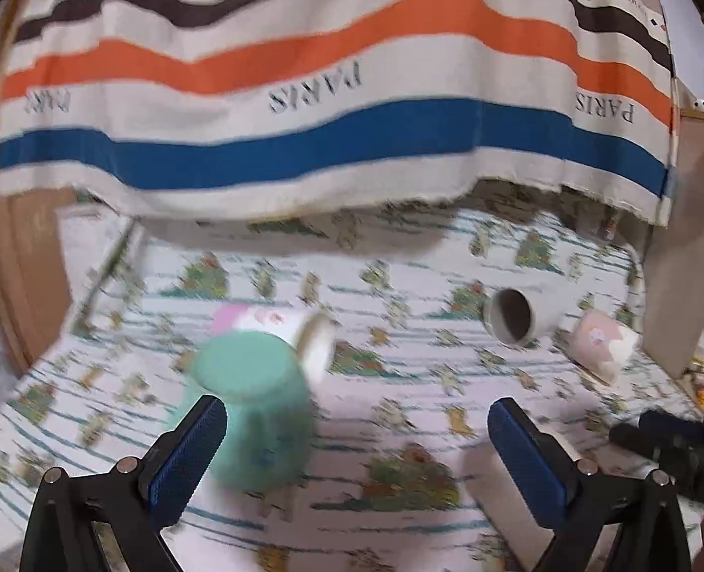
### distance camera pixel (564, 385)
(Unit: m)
0.308

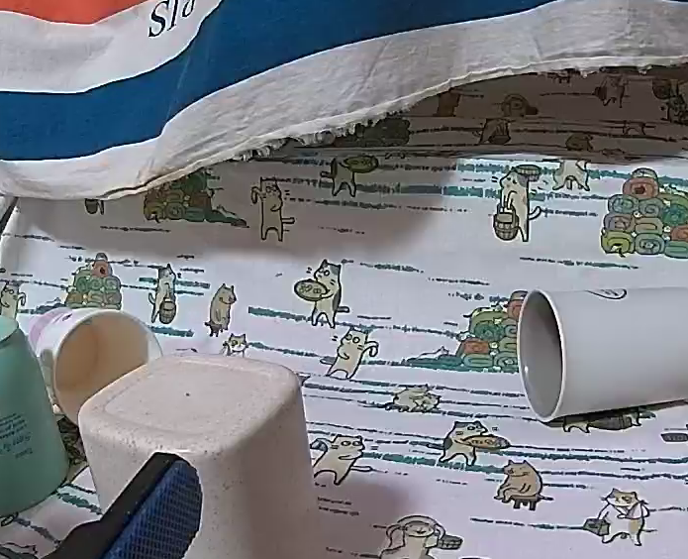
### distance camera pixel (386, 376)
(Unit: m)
0.434

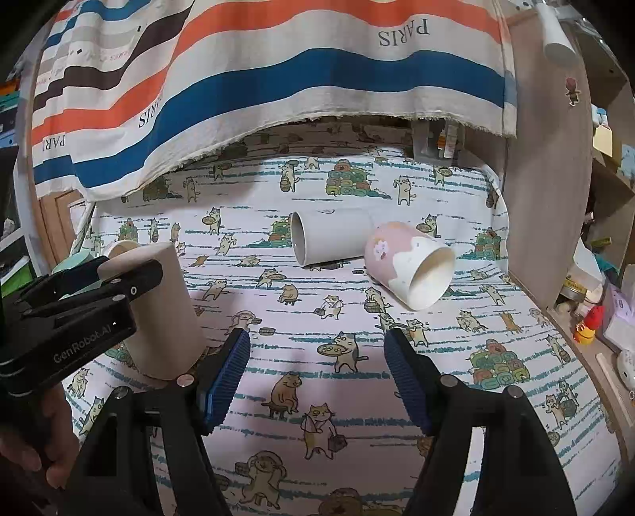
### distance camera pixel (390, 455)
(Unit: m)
0.124

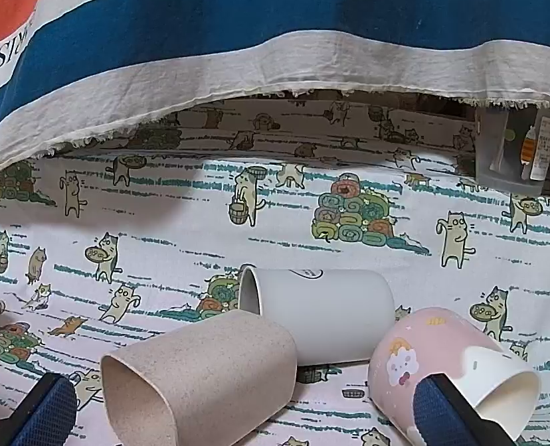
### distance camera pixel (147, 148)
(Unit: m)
0.437

